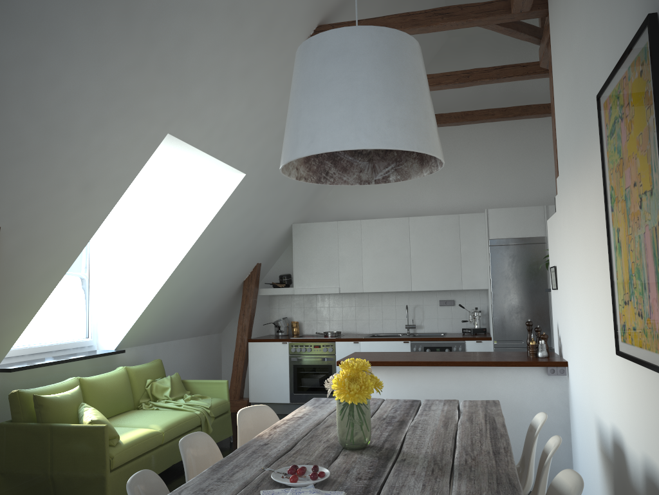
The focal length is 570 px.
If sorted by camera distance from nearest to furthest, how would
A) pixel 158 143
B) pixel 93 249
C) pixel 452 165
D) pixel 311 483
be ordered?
pixel 311 483 → pixel 158 143 → pixel 93 249 → pixel 452 165

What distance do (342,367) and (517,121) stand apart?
5739mm

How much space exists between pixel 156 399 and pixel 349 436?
361 centimetres

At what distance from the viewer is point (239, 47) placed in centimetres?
402

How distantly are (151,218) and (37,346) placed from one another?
1541mm

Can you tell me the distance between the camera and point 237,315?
794cm

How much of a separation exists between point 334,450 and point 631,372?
129 cm

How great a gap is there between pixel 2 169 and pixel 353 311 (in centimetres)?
510

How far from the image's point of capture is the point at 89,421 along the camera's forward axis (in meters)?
3.84

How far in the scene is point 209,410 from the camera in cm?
523

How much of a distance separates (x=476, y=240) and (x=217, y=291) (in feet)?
10.3

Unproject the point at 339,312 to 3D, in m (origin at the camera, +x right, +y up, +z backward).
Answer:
(0.13, -0.86, -7.59)

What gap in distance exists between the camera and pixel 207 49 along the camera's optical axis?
3.76 meters

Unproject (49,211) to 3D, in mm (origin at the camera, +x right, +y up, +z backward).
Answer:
(-1744, 223, -3560)

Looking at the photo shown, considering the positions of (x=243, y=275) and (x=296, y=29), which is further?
(x=243, y=275)

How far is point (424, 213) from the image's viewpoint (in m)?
7.42

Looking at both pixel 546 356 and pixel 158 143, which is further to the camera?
pixel 546 356

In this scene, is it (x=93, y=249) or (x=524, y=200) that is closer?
(x=93, y=249)

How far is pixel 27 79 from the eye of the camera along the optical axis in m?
2.81

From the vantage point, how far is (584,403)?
348 cm

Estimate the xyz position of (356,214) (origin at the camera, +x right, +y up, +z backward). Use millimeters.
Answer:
(366, 444, -7638)

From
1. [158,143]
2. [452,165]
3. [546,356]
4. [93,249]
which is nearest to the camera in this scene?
[158,143]

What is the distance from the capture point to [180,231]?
551 centimetres
